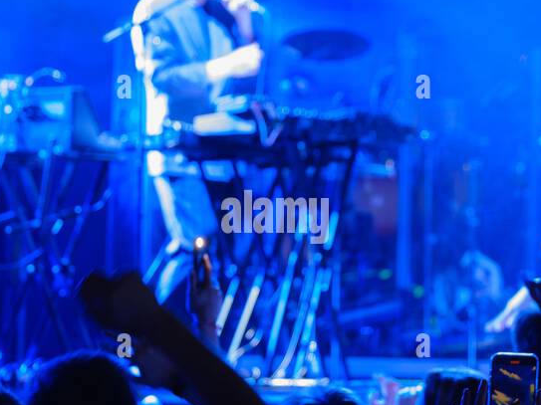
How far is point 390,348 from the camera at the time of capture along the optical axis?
8.57 m

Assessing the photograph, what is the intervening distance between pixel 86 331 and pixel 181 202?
1.21 metres

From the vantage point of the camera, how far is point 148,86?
22.5 feet

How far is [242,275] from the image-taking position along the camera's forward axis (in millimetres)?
6520

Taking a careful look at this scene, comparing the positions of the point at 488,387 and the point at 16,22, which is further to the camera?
the point at 16,22

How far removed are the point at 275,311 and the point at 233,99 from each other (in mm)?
1580

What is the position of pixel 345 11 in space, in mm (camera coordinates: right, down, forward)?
(568, -1451, 9356)

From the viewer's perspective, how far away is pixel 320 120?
6.13 metres

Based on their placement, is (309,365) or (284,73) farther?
(284,73)

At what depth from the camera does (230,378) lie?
175cm

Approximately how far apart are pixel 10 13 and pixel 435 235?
336cm

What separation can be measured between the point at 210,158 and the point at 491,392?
4080mm

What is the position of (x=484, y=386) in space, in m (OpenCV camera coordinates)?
(0.43, 0.37, 2.42)

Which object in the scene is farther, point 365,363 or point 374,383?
point 365,363

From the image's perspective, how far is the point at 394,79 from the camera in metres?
9.01

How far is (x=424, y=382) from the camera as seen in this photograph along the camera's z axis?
307 cm

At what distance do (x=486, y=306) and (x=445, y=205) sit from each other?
2.68ft

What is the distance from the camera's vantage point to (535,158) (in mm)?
8645

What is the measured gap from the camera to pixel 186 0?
23.0 ft

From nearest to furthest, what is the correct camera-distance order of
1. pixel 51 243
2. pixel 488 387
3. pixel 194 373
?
pixel 194 373, pixel 488 387, pixel 51 243

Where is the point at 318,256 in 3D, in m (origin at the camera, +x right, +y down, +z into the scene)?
(0.26, 0.29, 6.56)

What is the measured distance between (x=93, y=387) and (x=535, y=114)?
283 inches

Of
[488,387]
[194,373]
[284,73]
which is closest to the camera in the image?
[194,373]
